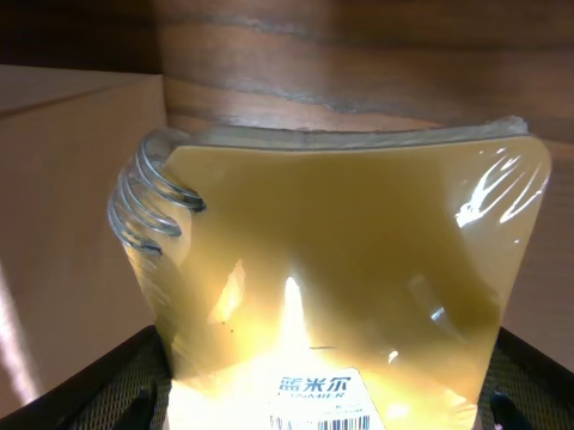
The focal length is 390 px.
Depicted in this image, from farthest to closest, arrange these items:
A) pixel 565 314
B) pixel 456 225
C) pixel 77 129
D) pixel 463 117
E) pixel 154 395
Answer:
pixel 565 314 → pixel 463 117 → pixel 77 129 → pixel 154 395 → pixel 456 225

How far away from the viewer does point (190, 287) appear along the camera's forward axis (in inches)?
3.03

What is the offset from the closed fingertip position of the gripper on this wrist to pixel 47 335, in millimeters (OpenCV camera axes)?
(-74, -1, 19)

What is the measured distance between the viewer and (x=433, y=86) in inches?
5.98

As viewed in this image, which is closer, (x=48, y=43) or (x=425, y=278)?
(x=425, y=278)

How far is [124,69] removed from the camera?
0.563 ft

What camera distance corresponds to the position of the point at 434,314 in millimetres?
72

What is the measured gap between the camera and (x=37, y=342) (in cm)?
11.0

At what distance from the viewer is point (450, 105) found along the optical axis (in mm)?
154

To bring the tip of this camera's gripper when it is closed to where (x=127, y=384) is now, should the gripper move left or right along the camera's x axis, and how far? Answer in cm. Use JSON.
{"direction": "left", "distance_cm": 3.8}

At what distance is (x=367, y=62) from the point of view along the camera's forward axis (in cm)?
15.3

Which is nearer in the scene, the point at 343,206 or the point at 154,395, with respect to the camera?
the point at 343,206

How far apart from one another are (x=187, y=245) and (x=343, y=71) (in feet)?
0.370

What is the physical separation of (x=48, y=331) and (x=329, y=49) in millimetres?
135

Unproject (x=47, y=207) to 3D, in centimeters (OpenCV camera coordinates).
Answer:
(-6.5, -0.2, 11.0)

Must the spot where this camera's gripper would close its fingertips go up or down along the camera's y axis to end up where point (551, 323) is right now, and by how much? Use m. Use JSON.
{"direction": "down", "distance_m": 0.022}

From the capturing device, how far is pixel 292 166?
65 mm

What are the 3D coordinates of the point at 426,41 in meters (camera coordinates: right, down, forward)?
(0.054, -0.067, 0.145)

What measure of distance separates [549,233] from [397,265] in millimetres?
144

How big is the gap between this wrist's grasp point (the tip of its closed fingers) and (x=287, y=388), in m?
0.017

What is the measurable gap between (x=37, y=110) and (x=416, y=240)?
0.325 feet

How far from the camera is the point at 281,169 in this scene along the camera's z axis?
0.065m

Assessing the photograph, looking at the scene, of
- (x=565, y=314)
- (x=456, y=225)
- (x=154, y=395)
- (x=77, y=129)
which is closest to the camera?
(x=456, y=225)

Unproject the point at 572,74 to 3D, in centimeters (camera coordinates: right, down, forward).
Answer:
(11.1, -5.5, 14.0)

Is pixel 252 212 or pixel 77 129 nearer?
pixel 252 212

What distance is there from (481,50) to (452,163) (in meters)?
0.108

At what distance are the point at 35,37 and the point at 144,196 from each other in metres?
0.148
